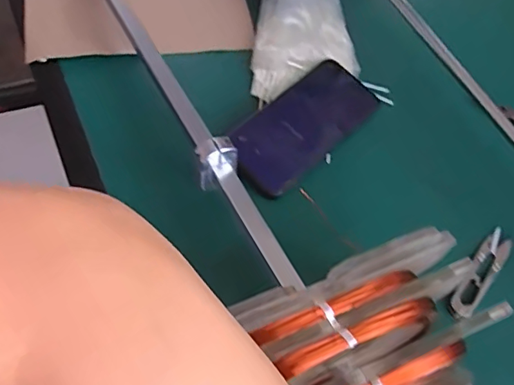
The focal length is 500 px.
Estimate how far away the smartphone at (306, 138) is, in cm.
48.5
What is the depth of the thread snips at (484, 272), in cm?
43.0
